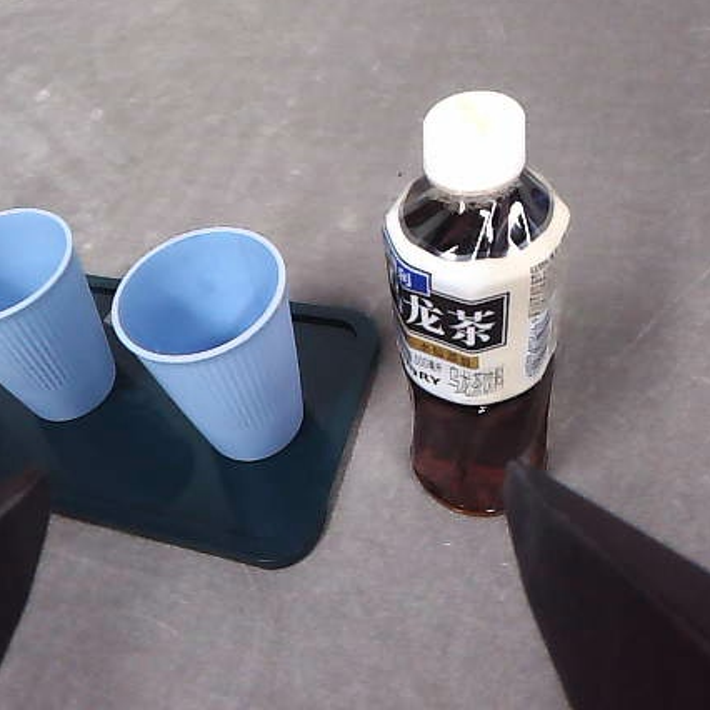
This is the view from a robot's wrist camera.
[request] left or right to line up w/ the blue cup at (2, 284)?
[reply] Should be left.
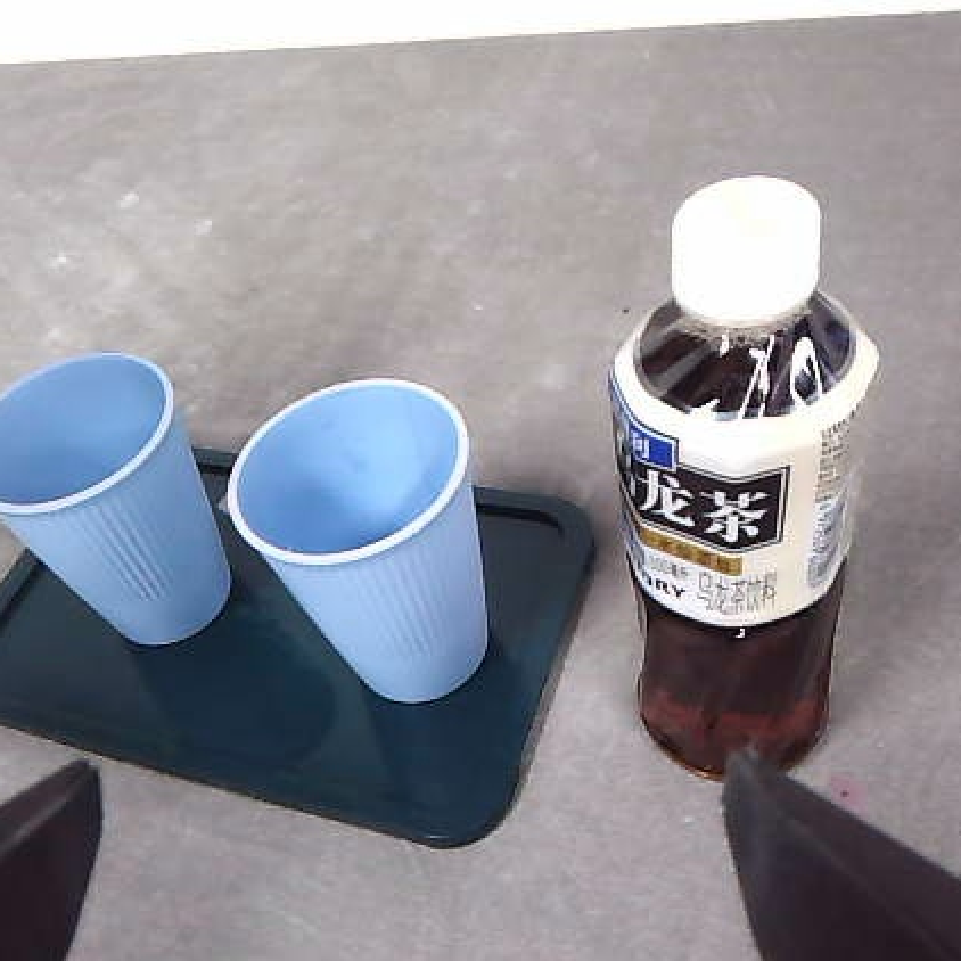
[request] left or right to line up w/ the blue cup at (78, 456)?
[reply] Should be left.
